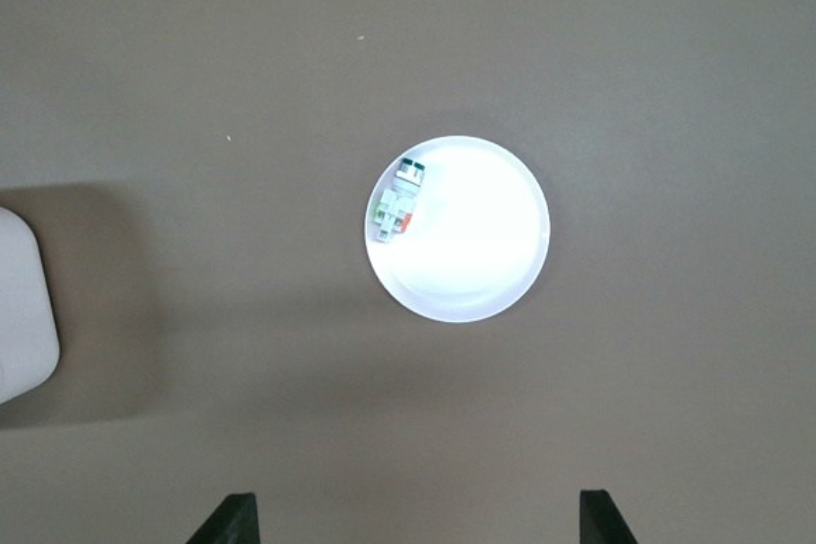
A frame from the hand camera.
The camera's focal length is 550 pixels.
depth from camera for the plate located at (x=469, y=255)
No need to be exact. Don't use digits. five hundred sixty-five millimetres
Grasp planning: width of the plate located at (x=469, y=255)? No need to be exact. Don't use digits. one hundred eighty-six millimetres
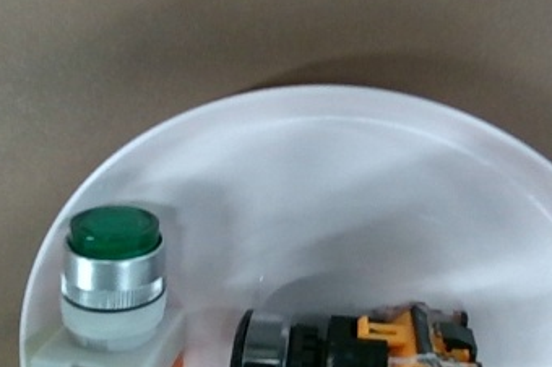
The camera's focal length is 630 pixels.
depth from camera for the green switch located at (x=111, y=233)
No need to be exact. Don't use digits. one hundred sixty-seven millimetres
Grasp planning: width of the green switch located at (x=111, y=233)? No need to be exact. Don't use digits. twenty-three millimetres
